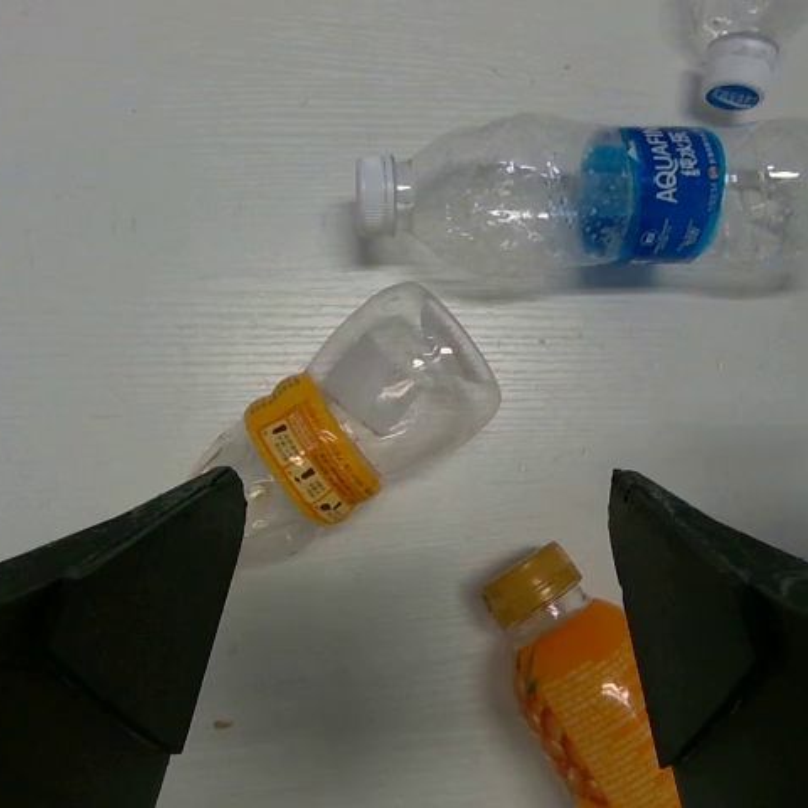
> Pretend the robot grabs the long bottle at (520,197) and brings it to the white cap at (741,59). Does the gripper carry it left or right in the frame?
Right
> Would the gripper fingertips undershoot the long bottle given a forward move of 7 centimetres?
Yep
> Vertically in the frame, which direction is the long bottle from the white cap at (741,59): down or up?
Down
